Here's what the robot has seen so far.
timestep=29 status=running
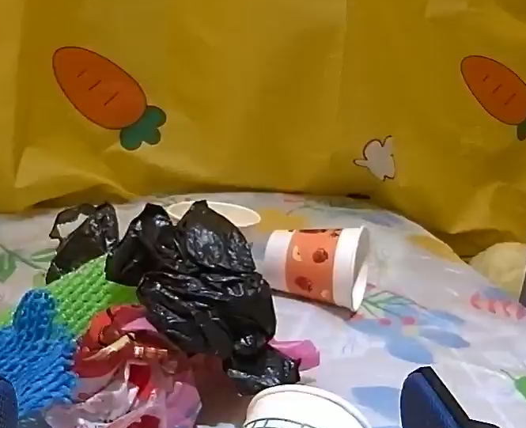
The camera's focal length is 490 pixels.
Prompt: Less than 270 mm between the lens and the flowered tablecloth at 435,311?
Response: No

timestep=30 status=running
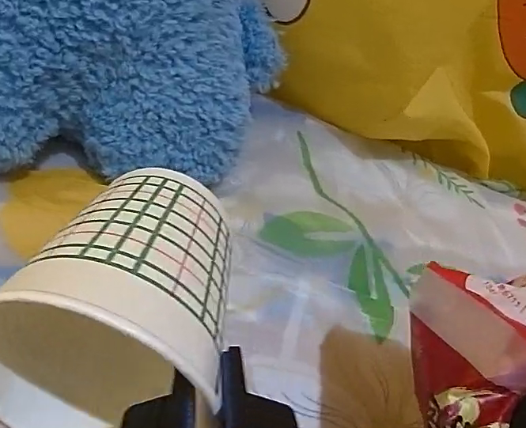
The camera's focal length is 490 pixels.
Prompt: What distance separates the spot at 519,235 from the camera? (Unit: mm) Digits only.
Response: 328

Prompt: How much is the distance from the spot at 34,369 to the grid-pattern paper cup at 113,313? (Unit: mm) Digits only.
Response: 55

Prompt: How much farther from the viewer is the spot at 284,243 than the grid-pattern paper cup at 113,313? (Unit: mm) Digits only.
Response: 130

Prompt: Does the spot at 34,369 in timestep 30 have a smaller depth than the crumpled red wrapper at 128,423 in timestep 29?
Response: Yes

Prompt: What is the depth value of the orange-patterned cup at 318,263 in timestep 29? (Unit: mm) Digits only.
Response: 384

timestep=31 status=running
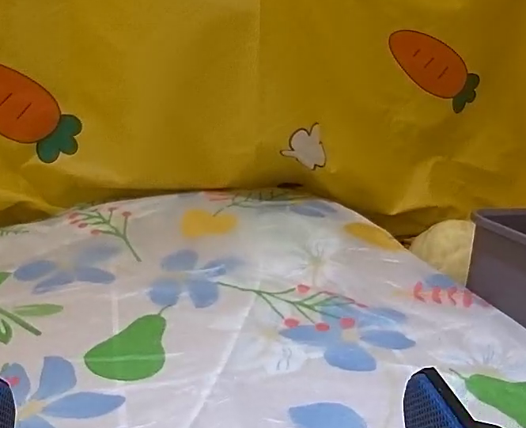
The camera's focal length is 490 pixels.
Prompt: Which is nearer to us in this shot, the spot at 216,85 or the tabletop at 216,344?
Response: tabletop at 216,344

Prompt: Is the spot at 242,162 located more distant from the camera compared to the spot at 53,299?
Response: Yes

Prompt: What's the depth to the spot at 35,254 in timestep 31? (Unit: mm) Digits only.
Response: 452

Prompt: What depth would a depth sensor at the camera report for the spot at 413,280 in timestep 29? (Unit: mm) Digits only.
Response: 456

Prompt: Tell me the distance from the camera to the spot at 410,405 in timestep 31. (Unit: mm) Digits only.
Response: 109

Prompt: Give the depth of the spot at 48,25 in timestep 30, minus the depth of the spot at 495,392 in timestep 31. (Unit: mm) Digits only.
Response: -141

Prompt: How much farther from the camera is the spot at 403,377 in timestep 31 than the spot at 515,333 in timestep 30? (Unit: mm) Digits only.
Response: 201

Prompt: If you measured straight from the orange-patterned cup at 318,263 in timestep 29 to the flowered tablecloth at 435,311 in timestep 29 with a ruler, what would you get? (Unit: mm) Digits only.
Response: 123

